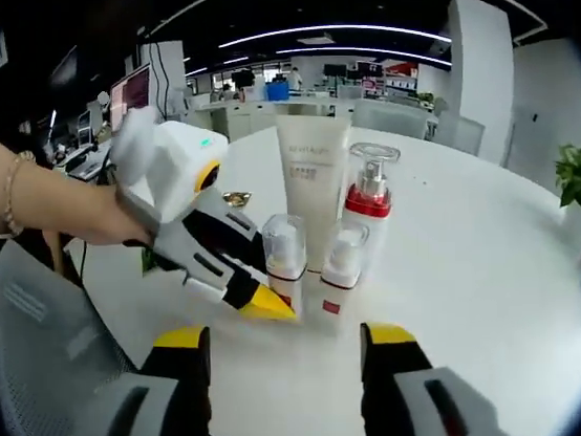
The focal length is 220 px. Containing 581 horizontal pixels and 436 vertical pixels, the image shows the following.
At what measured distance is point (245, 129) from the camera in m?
2.800

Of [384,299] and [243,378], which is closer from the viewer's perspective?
[243,378]

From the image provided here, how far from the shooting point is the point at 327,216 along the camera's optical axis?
189mm

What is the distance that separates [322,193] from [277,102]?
2.681m

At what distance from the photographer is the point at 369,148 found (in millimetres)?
160

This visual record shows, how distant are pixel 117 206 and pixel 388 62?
6.247m

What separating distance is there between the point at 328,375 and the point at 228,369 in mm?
96

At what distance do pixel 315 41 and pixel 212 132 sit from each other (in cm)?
617.3

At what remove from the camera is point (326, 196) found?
0.180m

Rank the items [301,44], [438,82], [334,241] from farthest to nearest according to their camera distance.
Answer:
[301,44] → [438,82] → [334,241]

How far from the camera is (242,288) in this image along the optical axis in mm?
161

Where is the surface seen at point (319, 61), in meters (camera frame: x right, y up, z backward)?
(0.778, 4.140, -4.701)

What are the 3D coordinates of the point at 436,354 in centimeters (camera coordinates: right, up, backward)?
(15.4, -13.9, -15.8)

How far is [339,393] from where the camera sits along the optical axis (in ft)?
0.478

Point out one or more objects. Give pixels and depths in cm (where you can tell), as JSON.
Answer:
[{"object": "tall white tube", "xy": [310, 182], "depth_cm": 18.0}, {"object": "round white bench", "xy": [498, 251]}, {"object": "pump bottle", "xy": [367, 214], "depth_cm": 16.4}]

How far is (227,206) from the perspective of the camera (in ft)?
0.663

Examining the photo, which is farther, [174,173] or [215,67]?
[215,67]

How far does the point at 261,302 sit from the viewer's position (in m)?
0.163
